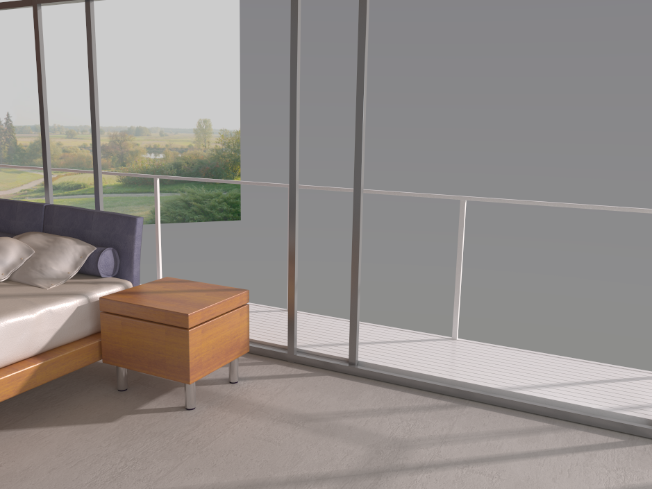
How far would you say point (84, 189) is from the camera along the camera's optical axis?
22596 millimetres

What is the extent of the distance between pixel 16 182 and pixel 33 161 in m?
0.92

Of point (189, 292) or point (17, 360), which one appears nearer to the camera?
point (17, 360)

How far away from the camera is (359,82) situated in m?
3.55

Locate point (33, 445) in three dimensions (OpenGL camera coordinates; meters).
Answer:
(-1.40, -0.96, -2.94)

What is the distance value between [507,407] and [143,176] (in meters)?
3.56

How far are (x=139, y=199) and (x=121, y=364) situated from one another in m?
21.0

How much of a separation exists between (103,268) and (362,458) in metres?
2.00

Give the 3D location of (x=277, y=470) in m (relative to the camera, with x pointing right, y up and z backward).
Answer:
(-0.22, -1.02, -2.77)

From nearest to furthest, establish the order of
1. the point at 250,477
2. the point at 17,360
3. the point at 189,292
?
the point at 250,477 → the point at 17,360 → the point at 189,292

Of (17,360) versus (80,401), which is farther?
(80,401)

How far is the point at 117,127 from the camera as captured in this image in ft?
74.4

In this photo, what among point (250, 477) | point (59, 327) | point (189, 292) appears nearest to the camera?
point (250, 477)

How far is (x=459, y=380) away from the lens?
3620 mm

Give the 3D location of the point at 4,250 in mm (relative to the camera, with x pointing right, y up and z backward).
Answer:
(-1968, -34, -3771)

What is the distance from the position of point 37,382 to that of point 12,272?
885mm

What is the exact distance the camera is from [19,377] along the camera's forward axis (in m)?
3.06

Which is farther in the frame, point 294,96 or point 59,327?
point 294,96

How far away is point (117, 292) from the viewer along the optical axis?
3543 mm

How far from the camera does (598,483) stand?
8.94ft

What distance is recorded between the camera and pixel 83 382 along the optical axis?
12.0 feet

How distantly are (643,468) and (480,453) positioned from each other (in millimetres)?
737

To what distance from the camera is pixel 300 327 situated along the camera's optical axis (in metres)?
4.51
